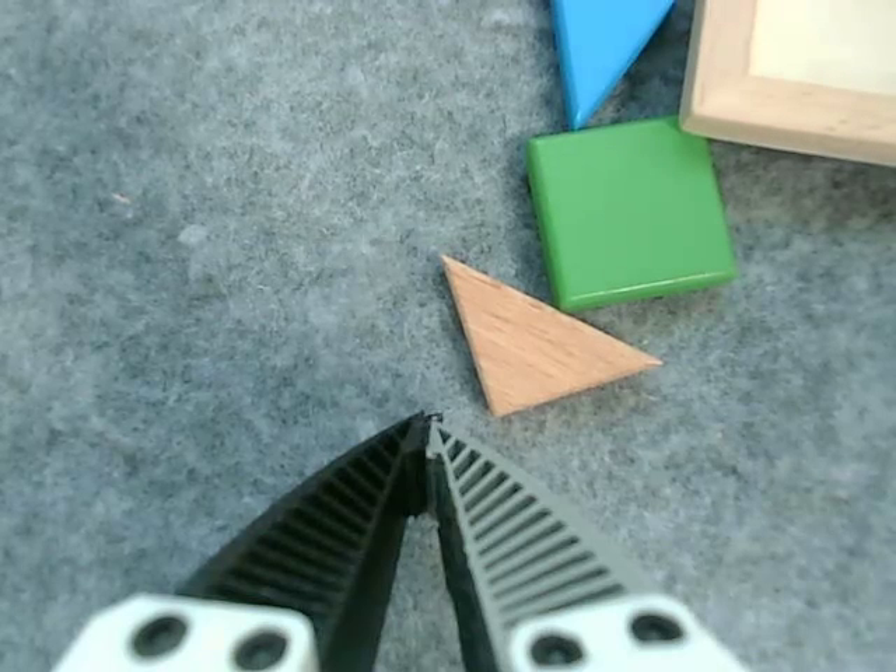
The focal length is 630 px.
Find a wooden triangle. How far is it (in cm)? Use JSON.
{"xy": [539, 343], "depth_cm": 12.6}
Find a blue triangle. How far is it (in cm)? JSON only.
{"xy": [602, 42], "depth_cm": 12.9}
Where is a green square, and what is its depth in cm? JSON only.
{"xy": [630, 210], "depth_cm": 12.6}
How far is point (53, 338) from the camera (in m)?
0.141
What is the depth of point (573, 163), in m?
0.128
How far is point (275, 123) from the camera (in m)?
0.141
